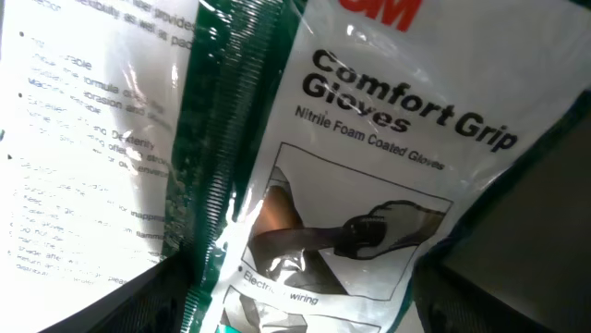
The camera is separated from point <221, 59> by 0.073 m.
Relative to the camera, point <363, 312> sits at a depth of 0.095 m.
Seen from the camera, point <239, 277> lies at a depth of 0.090 m.
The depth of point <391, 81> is 0.072 m.
